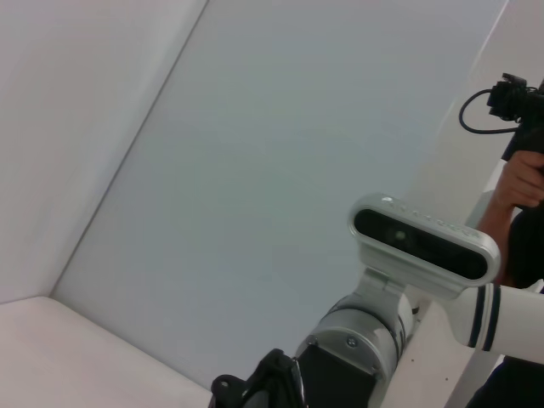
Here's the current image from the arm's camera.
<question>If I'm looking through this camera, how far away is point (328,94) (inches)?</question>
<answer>28.4in</answer>
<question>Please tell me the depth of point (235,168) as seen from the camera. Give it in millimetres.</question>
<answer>738mm</answer>
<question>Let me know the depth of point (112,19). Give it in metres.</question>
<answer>0.576m</answer>
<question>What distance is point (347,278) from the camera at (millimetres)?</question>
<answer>719mm</answer>
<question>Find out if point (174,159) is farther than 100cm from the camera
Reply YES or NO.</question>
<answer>NO</answer>
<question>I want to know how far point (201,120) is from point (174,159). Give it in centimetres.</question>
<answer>6.8cm</answer>
